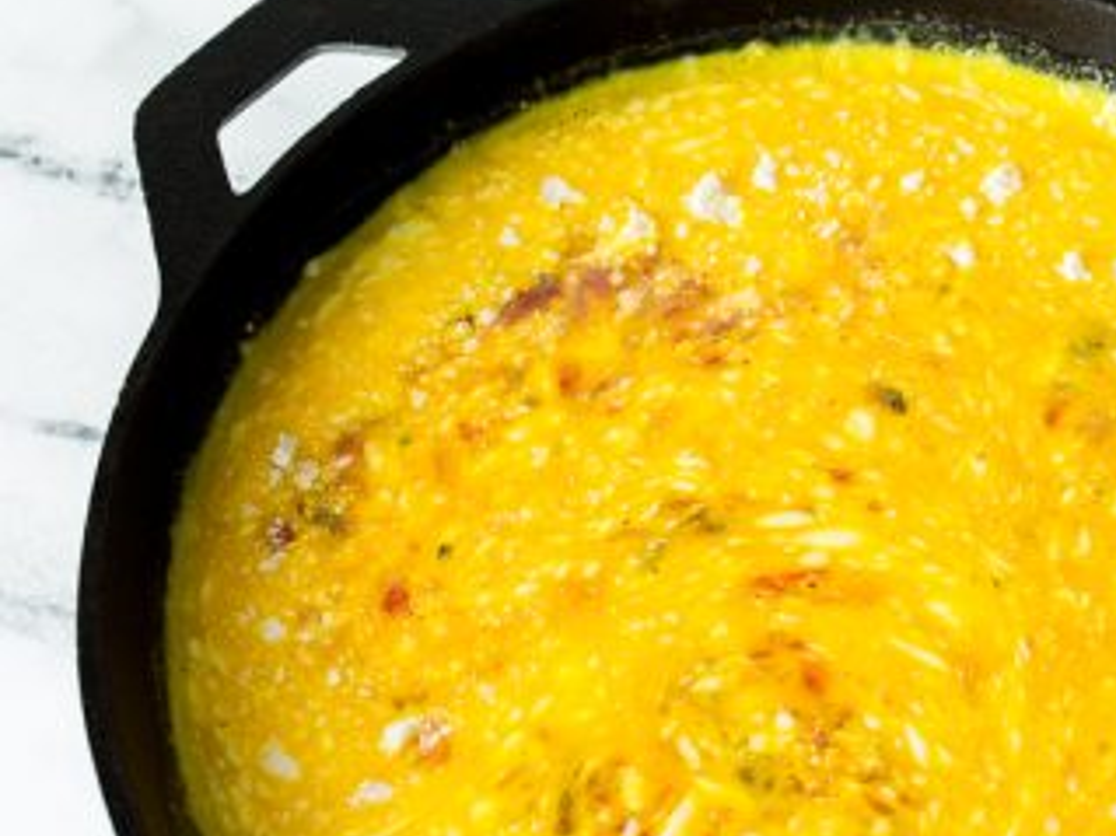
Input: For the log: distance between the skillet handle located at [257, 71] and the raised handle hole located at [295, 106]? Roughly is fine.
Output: Approximately 9 centimeters
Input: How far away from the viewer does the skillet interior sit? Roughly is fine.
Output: Approximately 77 centimeters
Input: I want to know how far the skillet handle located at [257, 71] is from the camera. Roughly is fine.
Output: Approximately 75 centimeters
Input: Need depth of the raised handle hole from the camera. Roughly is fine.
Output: Approximately 84 centimeters
